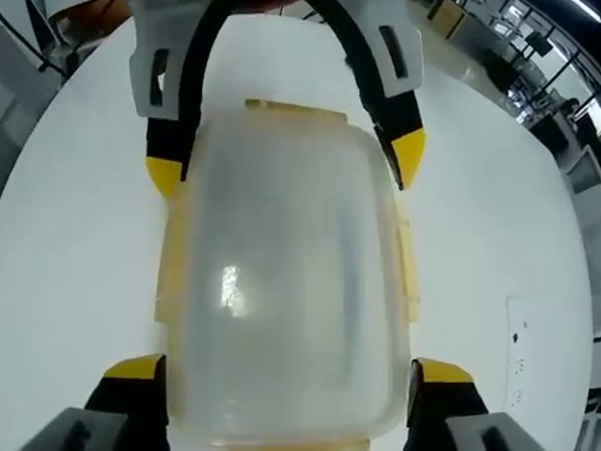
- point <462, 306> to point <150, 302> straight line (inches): 10.4
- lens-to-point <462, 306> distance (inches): 8.2
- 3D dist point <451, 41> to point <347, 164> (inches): 188.6
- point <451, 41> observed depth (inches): 116.6
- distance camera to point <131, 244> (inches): 6.2
